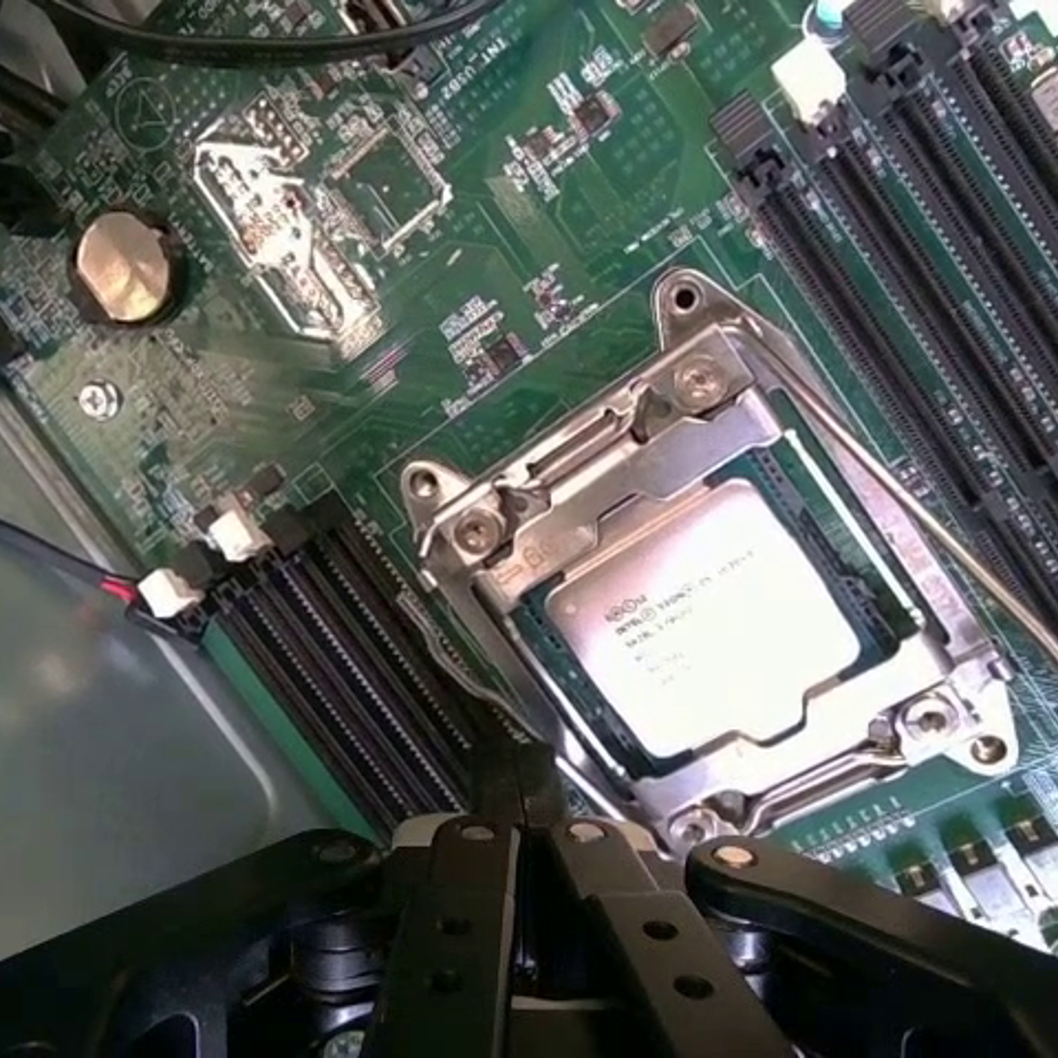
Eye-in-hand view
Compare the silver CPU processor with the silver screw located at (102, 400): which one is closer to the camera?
silver CPU processor
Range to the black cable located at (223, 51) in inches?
5
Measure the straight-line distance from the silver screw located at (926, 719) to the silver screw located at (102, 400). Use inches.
7
